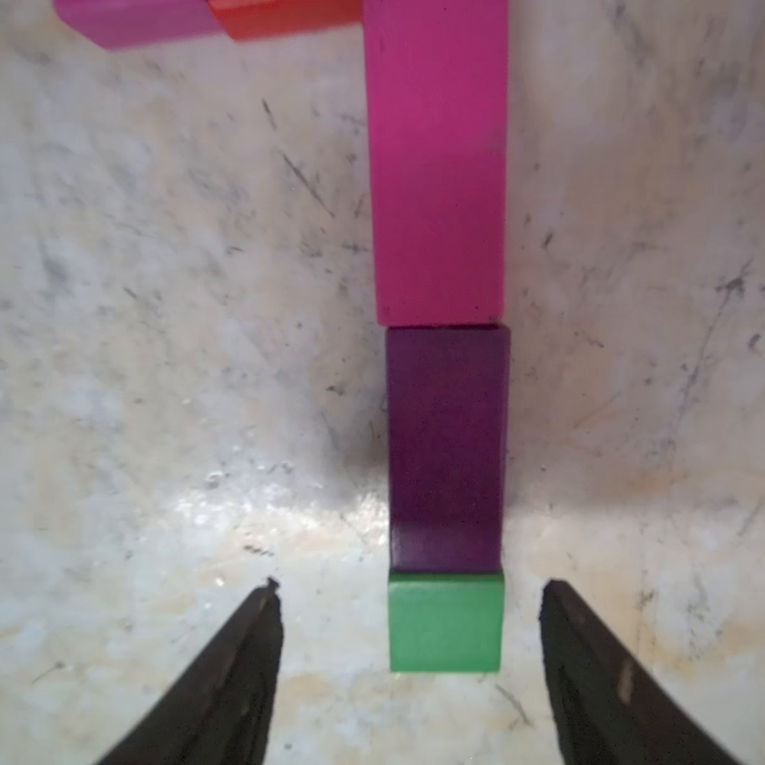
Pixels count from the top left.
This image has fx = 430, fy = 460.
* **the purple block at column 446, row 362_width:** 2.8 centimetres
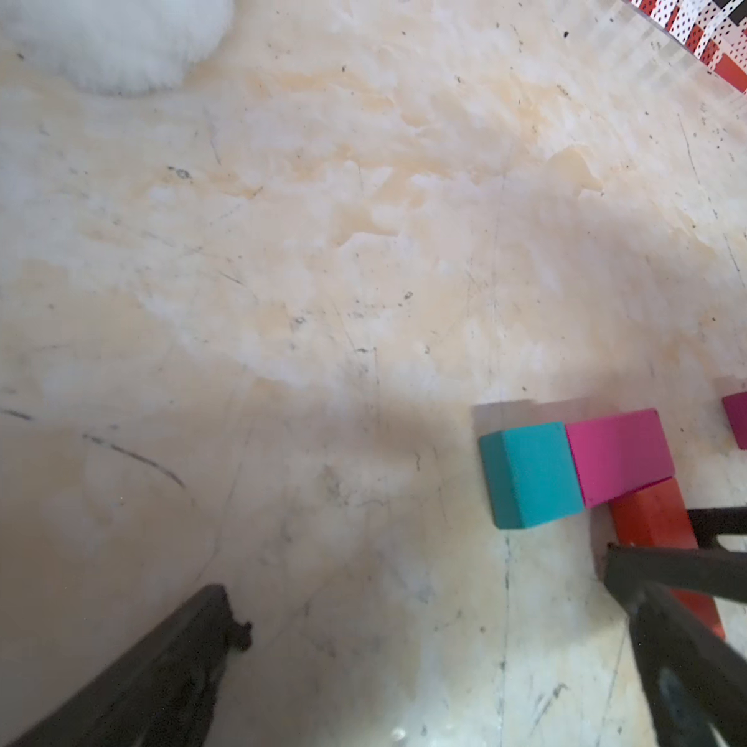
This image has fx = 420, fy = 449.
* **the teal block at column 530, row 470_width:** 3.2 centimetres
